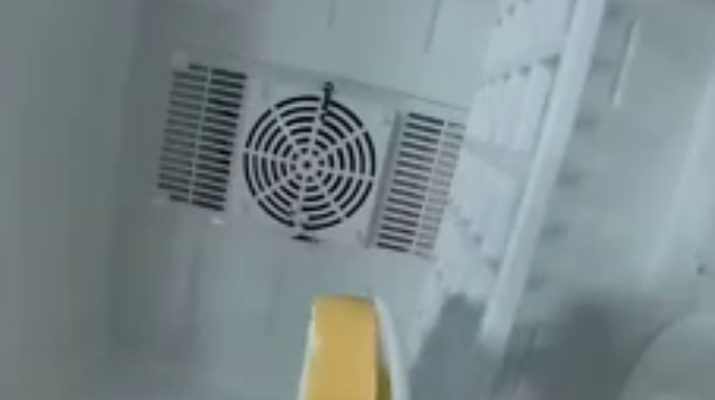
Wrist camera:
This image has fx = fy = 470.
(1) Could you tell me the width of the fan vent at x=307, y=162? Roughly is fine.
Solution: 8cm
